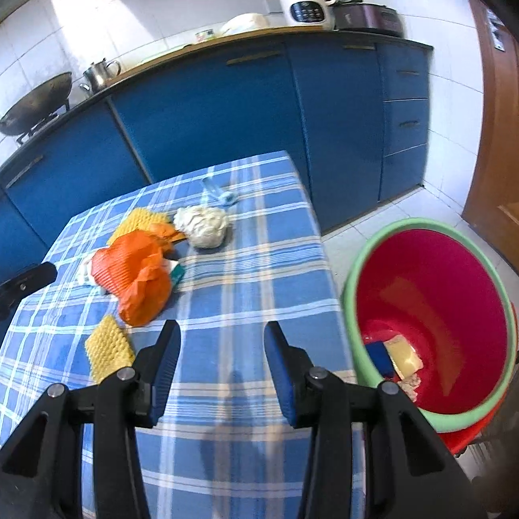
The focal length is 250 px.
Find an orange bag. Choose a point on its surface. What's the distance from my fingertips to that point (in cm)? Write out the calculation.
Where the fingertips would meet: pixel (225, 331), depth ≈ 12.9 cm
Orange bag: pixel (130, 269), depth ≈ 23.1 cm
Ahead = object depth − fingertip depth = 23.1 − 12.9 = 10.2 cm
Right of the fingertips ≈ -9.4 cm
Down from the fingertips ≈ -3.1 cm
Distance = √(ahead² + right² + down²) = √(10.2² + (-9.4)² + (-3.1)²) = 14.2 cm
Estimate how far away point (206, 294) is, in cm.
25.3
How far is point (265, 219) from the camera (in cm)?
30.5
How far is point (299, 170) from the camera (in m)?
0.715
